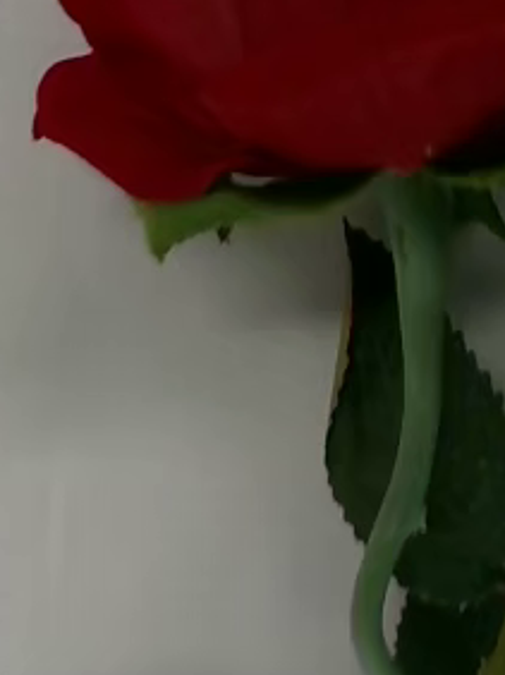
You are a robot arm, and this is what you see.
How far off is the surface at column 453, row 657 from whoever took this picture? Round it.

15 cm

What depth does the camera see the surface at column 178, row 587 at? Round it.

16 cm

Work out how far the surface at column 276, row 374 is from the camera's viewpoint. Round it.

15 cm

